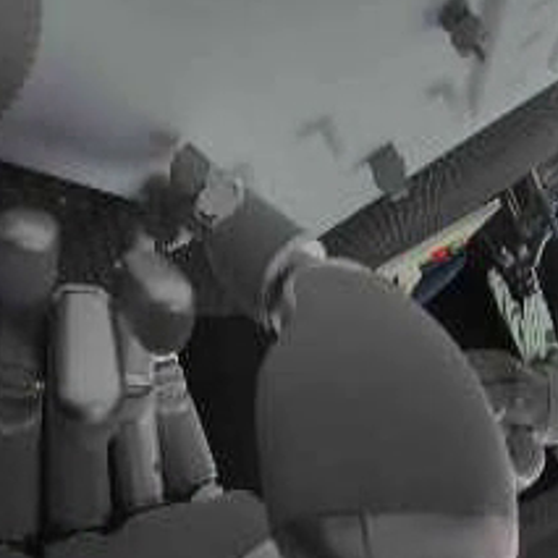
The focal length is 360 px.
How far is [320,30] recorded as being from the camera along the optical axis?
4.01 inches

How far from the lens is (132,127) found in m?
0.10

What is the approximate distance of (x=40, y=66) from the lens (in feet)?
0.21

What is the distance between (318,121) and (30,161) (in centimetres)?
11.4

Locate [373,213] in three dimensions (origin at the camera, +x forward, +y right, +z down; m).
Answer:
(0.329, 0.090, -0.050)

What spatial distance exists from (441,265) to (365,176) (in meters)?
1.65

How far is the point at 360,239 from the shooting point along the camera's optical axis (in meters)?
0.39

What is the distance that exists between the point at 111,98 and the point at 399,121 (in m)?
0.15

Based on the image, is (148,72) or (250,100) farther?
(250,100)

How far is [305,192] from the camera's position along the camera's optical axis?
8.23 inches

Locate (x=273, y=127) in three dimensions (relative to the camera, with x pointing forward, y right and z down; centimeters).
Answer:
(13.7, -0.1, -4.9)

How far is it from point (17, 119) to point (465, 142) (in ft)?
1.00

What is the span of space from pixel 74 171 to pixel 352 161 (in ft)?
0.49

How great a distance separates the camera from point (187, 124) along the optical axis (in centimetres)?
11.2

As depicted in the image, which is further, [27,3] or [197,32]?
[197,32]

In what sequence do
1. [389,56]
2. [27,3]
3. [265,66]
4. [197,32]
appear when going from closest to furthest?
1. [27,3]
2. [197,32]
3. [265,66]
4. [389,56]

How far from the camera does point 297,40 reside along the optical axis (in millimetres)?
101

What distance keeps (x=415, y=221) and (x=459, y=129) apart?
23.0 centimetres

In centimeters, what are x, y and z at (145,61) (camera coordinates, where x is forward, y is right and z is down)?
(8.2, -3.4, -4.7)

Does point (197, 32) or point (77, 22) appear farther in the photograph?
point (197, 32)

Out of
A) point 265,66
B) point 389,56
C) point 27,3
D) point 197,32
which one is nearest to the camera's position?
point 27,3

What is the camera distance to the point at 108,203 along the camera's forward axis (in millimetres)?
133

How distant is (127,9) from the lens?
0.07 metres
